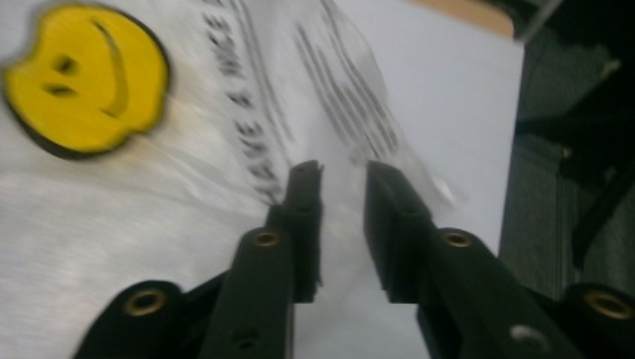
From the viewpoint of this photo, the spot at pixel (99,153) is 18.6 centimeters away.
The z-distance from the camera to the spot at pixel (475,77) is 29.8 centimeters.
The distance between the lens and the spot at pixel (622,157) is 84.1 centimeters.
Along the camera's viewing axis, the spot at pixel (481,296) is 5.4 centimeters out.
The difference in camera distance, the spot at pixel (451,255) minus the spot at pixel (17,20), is -16.5 centimeters.
